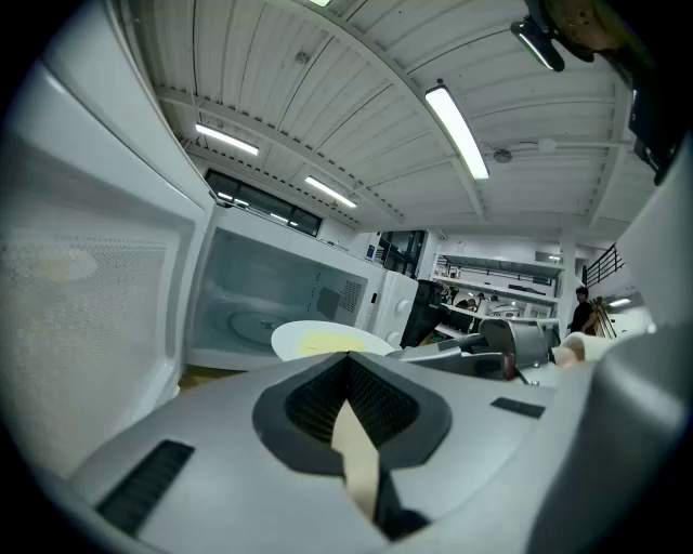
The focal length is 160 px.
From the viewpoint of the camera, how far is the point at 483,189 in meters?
1.946

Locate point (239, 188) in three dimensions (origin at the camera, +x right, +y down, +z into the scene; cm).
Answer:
(-256.3, -208.5, 323.4)

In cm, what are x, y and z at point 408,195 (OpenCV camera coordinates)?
(123.4, -160.7, 295.7)

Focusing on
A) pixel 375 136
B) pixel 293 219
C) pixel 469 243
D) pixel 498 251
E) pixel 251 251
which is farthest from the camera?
pixel 293 219

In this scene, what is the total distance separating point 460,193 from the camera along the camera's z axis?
2291 millimetres

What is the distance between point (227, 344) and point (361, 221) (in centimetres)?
455.4

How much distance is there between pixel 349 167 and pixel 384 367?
3.255 m

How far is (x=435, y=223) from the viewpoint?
3.361 meters

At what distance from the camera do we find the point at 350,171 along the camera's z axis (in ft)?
9.072

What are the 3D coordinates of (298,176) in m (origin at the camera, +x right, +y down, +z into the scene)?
(-1.071, -2.181, 3.205)

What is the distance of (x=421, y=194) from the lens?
2781 millimetres

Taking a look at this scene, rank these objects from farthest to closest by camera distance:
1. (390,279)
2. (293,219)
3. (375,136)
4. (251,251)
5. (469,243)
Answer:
(293,219), (469,243), (375,136), (251,251), (390,279)

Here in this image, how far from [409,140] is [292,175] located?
2556mm

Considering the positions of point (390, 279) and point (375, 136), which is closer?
point (390, 279)

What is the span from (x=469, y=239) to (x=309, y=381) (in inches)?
177.63

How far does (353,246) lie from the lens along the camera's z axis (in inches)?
184.88

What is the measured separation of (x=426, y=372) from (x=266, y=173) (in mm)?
4448

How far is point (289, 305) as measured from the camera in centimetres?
52.8

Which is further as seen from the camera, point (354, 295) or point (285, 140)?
point (285, 140)

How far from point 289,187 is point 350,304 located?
4.362 meters

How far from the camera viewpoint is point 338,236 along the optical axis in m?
4.548

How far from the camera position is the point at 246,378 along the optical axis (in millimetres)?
66

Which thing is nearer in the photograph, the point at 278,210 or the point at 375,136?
the point at 375,136
